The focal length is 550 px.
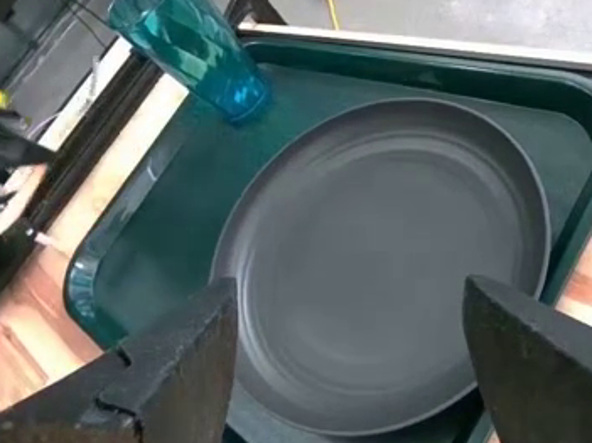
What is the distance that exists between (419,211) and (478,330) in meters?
0.31

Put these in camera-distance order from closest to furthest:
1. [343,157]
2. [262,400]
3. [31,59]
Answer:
[262,400]
[343,157]
[31,59]

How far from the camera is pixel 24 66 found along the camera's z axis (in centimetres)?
360.8

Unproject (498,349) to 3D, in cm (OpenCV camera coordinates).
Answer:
(3.4, 2.1, 9.0)

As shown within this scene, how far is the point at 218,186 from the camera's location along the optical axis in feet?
1.82

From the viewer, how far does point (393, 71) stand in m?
0.48

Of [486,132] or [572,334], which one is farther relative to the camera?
[486,132]

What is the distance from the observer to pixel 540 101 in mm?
393

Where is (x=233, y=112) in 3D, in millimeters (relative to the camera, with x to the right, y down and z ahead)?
(-65, -116, 575)

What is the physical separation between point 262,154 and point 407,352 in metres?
0.26

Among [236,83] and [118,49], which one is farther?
[118,49]

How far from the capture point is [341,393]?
365mm

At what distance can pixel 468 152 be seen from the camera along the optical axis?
0.39 m

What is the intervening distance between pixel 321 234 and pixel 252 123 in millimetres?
191

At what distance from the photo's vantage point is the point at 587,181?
0.35m

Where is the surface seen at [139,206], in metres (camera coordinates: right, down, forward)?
(-0.172, -0.017, 0.606)

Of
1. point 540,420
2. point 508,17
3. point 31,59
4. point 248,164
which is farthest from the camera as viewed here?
point 31,59

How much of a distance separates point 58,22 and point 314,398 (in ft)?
13.22

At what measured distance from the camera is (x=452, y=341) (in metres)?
0.34

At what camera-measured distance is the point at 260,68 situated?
0.62m

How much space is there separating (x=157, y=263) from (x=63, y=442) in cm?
51.6

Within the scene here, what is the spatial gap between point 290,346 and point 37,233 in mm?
411

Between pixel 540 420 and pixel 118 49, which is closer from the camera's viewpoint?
pixel 540 420
